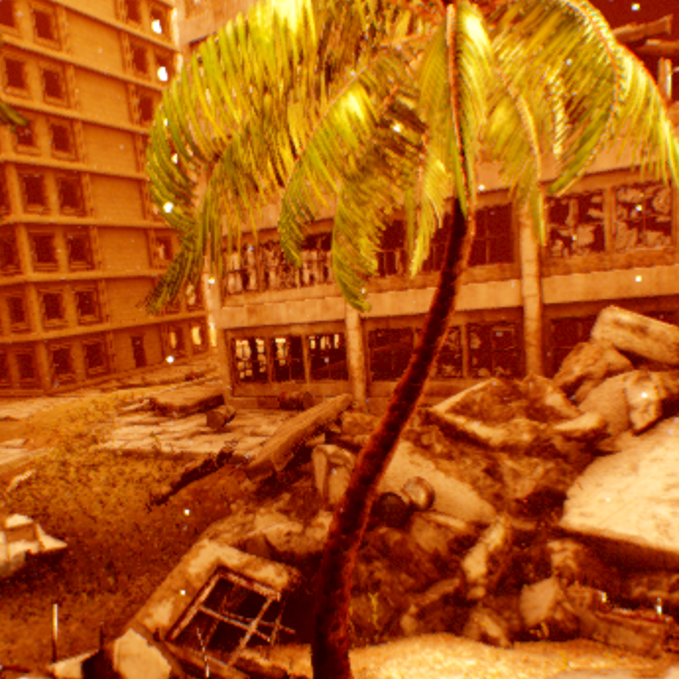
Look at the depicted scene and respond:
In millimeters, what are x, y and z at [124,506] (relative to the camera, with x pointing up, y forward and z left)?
(-3638, 12938, 4656)

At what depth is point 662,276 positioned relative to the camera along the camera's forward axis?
15.6 metres

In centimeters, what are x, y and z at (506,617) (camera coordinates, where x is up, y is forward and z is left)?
(-367, 824, -216)

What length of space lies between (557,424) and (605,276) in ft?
20.7

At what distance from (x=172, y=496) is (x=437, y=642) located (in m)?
7.01

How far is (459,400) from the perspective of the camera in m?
13.5

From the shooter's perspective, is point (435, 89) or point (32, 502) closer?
point (435, 89)

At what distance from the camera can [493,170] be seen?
16.9 m

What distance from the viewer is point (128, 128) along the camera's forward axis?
131 ft

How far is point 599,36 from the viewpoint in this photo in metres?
5.25

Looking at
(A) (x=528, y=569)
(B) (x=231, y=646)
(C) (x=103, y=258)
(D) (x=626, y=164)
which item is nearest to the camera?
(B) (x=231, y=646)

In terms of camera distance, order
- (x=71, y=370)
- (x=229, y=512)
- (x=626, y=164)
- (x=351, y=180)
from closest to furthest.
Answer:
(x=351, y=180) < (x=229, y=512) < (x=626, y=164) < (x=71, y=370)

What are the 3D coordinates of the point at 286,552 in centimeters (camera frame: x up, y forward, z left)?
(-302, 862, 77)

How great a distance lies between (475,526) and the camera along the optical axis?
10.2 metres

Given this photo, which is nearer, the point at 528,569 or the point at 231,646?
the point at 231,646

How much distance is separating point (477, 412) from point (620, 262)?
5697 mm

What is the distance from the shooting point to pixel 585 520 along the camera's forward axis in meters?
9.43

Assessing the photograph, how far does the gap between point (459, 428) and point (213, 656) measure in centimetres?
653

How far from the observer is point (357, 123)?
6089 millimetres

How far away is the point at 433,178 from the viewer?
8266 millimetres

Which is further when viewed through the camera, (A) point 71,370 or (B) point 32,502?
(A) point 71,370

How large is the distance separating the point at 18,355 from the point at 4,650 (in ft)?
96.3

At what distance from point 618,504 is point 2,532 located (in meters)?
11.1
